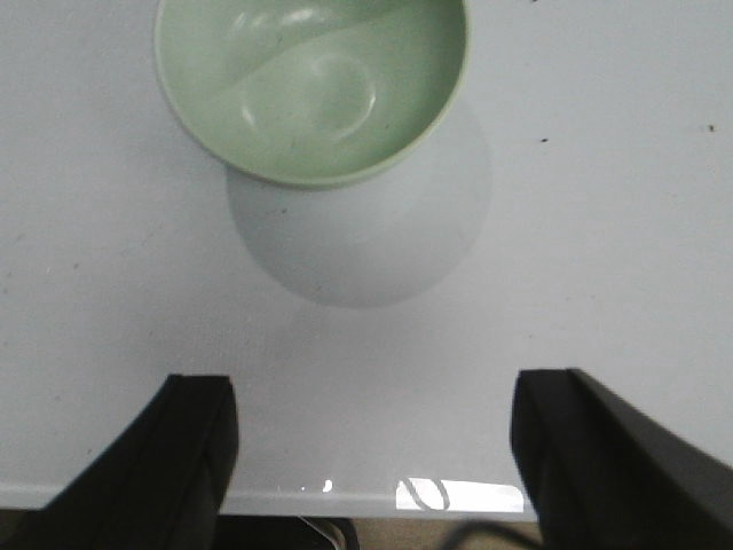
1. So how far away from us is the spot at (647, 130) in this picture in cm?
30 centimeters
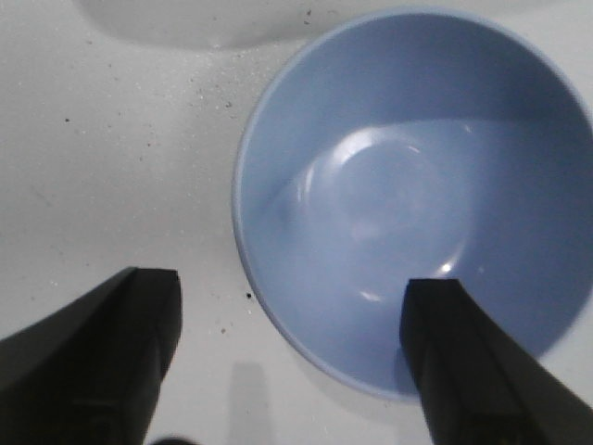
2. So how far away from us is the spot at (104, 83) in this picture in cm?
21 centimeters
